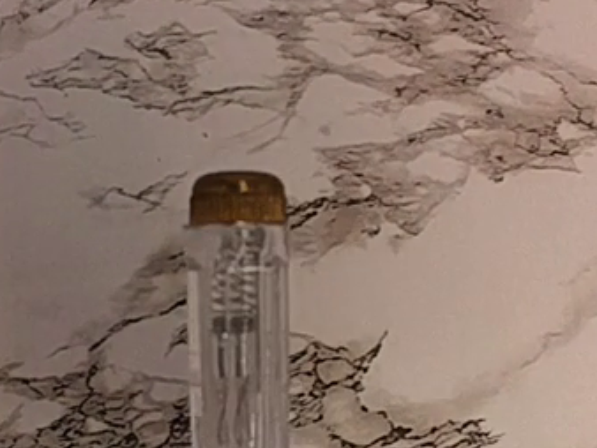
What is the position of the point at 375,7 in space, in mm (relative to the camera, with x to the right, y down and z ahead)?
(35, -95, 250)

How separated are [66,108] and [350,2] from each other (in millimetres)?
128

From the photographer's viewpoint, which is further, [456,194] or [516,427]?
[456,194]

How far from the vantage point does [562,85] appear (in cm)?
25.8

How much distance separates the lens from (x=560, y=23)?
0.890 ft

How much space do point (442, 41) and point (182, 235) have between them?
0.142 meters

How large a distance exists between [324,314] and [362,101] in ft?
0.283

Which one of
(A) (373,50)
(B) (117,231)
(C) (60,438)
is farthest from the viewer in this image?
(A) (373,50)

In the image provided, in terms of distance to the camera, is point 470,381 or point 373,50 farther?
point 373,50

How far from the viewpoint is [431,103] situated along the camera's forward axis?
239mm

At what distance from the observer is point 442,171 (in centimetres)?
22.9

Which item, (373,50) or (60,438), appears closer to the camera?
(60,438)

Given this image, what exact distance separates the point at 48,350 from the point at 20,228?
0.044 meters

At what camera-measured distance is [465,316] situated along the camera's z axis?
0.212m

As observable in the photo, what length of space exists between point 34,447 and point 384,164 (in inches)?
6.31

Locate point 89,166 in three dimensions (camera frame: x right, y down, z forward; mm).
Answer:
(-74, -21, 203)

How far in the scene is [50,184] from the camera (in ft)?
0.650

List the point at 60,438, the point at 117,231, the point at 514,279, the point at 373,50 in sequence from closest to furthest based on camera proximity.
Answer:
the point at 60,438, the point at 117,231, the point at 514,279, the point at 373,50

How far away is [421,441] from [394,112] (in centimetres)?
12.6

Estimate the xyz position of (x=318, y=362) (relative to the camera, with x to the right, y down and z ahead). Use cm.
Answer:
(0.7, 4.6, 19.7)

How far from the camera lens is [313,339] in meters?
0.199

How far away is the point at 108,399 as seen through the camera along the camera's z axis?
0.180 meters

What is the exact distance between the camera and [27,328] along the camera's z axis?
18.1 centimetres
